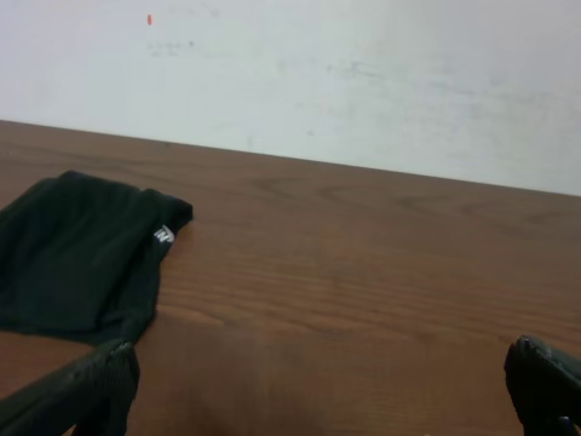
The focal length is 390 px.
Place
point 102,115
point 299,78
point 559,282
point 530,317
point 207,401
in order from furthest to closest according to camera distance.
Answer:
point 102,115 > point 299,78 > point 559,282 > point 530,317 > point 207,401

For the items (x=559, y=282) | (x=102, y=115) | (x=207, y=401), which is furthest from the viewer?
(x=102, y=115)

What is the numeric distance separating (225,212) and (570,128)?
0.522 meters

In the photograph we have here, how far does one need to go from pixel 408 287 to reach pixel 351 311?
73 millimetres

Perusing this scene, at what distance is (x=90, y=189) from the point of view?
389 millimetres

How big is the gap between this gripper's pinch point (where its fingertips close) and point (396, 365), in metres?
0.231

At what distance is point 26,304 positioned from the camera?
0.974 ft

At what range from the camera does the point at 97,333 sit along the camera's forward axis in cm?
29.0

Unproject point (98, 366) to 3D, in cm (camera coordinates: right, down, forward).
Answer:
(-3.8, 3.0, 8.2)

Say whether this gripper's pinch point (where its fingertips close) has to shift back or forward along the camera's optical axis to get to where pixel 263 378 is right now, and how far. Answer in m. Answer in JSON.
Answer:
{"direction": "forward", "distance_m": 0.184}

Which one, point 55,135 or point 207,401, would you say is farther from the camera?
point 55,135

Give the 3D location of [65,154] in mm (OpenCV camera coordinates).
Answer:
(-284, -81, 524)

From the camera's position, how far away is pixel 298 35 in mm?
508

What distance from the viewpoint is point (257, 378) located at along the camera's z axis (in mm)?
278

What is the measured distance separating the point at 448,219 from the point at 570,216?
222 millimetres

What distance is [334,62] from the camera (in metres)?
0.522

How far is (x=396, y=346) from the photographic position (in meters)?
0.314

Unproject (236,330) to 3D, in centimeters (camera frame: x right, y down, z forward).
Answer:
(-4.2, 8.8, 31.3)

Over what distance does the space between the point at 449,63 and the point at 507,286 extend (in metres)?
0.307

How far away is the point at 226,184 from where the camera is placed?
0.509 m

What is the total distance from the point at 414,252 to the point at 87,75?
486mm

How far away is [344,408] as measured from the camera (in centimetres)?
26.4

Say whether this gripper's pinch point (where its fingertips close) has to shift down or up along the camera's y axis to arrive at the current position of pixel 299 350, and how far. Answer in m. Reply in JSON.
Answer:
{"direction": "down", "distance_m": 0.068}

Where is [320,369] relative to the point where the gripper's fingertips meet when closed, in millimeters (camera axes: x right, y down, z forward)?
(15, 78, 194)

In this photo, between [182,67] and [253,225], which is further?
[182,67]

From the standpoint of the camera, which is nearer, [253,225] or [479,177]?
[253,225]

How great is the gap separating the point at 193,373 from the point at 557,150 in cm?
60.4
